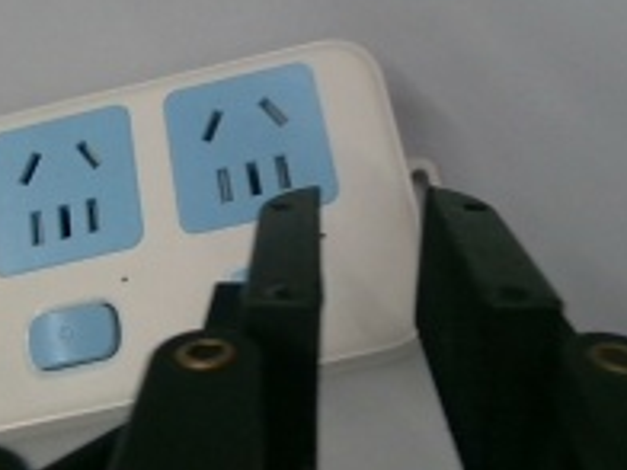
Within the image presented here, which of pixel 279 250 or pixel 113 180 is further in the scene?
pixel 113 180

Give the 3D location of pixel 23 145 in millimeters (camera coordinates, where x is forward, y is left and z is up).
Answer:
(155, 66, 20)

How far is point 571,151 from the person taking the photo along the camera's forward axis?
0.171 metres

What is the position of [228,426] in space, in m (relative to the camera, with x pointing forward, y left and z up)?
(0.064, 0.008, -0.017)

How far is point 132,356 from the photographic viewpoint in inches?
5.53

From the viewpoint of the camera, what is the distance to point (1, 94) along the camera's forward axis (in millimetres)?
193

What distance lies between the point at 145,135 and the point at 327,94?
0.041 m

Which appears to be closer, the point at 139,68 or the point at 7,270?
the point at 7,270

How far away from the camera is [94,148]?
0.153 meters

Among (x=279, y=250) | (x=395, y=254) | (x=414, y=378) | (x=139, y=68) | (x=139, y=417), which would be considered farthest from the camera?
(x=139, y=68)

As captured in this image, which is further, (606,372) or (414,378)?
(414,378)

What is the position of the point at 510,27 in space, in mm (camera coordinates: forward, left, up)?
(182, -52, 55)

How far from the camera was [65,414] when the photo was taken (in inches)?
5.48

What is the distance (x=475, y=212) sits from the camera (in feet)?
0.310

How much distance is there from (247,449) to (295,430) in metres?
0.019

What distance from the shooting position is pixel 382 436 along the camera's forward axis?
0.159 meters

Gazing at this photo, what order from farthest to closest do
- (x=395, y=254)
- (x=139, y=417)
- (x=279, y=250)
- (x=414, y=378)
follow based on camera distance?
(x=414, y=378)
(x=395, y=254)
(x=279, y=250)
(x=139, y=417)

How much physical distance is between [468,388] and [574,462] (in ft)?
0.050

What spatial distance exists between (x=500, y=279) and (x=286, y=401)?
0.028m

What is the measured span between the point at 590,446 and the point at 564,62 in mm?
136

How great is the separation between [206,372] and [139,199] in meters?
0.085

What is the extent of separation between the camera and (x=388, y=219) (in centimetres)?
14.2

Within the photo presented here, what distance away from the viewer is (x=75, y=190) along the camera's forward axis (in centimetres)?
15.1
